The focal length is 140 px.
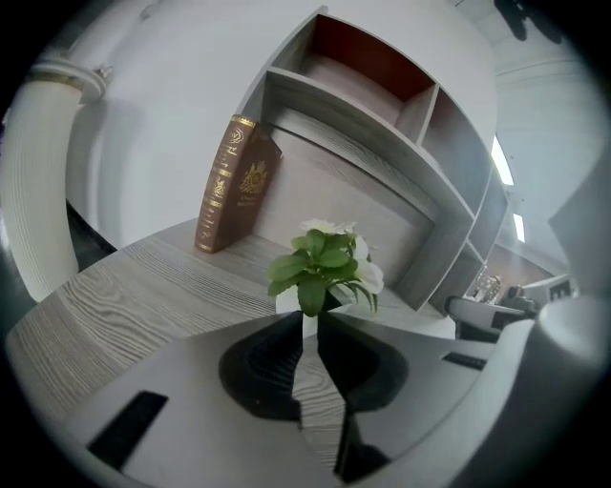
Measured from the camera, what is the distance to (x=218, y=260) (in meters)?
0.219

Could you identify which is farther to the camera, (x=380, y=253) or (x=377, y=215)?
(x=380, y=253)

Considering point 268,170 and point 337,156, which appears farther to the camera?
point 337,156

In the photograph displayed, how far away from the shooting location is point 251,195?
268mm

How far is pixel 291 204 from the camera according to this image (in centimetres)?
36.0

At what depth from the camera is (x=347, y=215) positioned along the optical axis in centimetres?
38.2

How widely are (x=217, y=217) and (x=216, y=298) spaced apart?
4.76 inches

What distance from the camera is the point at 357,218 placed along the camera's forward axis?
0.387 meters

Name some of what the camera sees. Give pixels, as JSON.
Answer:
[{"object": "flowers", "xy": [325, 267]}]

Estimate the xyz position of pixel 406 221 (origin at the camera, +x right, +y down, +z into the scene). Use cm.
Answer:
(30.8, -6.8, 39.7)

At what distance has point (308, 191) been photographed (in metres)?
0.351

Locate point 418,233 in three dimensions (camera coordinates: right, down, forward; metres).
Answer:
(0.374, -0.031, 0.414)

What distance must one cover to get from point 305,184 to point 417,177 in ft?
0.953

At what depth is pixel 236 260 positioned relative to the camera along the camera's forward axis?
0.799 feet

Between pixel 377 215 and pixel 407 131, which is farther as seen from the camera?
pixel 377 215

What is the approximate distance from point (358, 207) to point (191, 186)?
0.468m

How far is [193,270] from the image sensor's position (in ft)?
0.571

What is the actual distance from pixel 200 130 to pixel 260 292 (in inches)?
17.08
